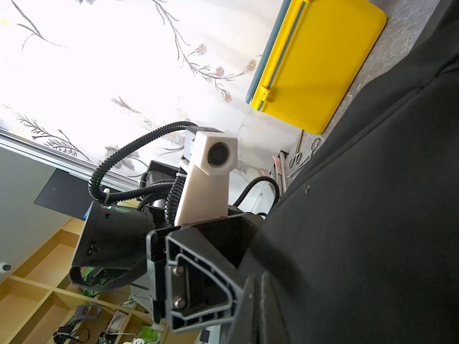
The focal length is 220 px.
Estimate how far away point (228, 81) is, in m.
0.58
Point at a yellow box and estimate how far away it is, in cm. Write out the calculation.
Position in the image: (333, 24)
Opposite edges: (277, 35), (357, 71)
Apparent size = sqrt((357 - 277)^2 + (71 - 35)^2) = 88 px
Actual size ≈ 14.3 cm
Depth = focal length * actual size / apparent size = 220 * 14.3 / 88 = 35.8 cm
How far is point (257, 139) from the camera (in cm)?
65.9
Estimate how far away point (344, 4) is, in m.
0.33
